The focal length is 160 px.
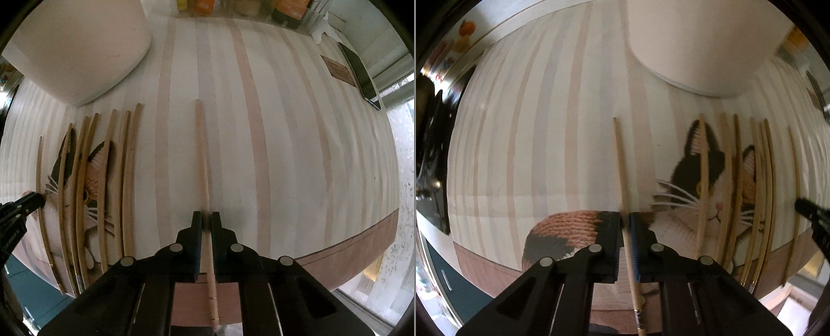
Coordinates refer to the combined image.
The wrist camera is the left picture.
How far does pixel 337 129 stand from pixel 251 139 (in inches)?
5.10

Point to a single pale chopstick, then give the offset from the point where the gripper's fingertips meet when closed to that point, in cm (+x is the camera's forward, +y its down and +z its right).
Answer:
[201, 155], offset (1.5, -5.5, -0.6)

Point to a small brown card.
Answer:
(338, 69)

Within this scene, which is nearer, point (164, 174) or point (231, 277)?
point (231, 277)

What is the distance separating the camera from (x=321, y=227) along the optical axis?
138 mm

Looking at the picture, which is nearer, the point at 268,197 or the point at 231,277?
the point at 231,277

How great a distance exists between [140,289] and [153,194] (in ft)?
0.31

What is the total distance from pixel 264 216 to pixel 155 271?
0.11m

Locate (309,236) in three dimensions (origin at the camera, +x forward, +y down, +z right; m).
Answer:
(0.138, 0.066, 0.110)

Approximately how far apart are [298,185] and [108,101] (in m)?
0.23

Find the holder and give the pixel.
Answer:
(75, 49)

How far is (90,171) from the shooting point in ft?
0.47

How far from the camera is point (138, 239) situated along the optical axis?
0.14 meters

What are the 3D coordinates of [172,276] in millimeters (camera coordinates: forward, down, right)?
(61, 46, -16)

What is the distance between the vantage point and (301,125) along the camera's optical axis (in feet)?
0.48

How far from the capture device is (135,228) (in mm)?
139

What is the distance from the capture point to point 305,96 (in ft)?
0.49

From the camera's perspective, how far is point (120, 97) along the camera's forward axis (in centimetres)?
15.1

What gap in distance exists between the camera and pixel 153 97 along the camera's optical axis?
150 millimetres

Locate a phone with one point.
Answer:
(360, 75)
